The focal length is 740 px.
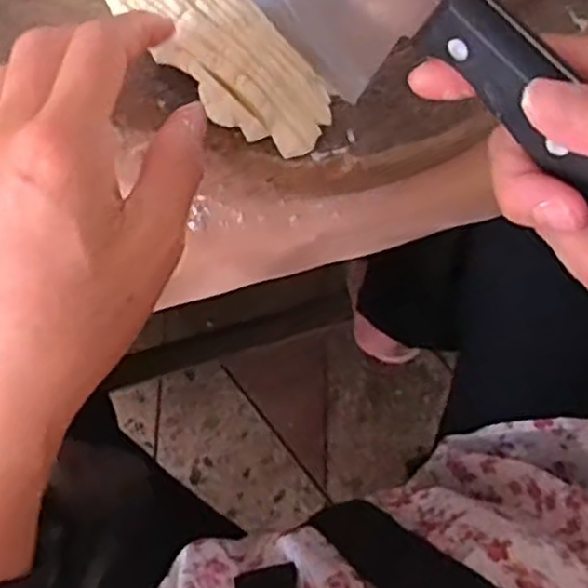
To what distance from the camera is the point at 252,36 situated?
11.48 inches

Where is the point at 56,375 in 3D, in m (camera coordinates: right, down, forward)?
(-0.067, 0.022, 0.205)

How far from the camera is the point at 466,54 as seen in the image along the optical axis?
0.757 feet

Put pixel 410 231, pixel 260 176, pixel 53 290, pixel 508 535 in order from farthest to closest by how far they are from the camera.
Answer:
pixel 410 231
pixel 508 535
pixel 260 176
pixel 53 290

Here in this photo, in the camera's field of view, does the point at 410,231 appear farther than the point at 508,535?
Yes

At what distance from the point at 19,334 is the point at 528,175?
0.525 feet

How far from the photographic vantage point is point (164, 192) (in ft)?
0.74

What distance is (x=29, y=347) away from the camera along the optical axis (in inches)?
7.90

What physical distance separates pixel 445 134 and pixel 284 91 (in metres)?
0.07

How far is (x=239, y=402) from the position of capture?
1.01 meters

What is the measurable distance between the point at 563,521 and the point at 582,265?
0.687 feet

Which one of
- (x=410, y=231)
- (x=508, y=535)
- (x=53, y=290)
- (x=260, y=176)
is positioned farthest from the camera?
(x=410, y=231)

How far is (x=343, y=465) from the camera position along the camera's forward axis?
1.02 meters

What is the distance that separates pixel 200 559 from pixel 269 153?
0.729ft

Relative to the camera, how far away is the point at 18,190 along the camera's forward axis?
7.88 inches

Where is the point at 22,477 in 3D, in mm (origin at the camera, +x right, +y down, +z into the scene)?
(-76, 50, 208)

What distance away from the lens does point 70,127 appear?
202 mm

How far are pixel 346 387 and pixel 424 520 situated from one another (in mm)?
645

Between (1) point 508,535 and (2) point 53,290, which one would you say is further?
(1) point 508,535

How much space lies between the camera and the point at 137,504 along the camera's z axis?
503 mm

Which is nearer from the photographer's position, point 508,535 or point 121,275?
point 121,275

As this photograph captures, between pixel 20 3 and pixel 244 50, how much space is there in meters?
0.10

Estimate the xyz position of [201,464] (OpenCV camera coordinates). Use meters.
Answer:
(-0.125, 0.210, 0.989)
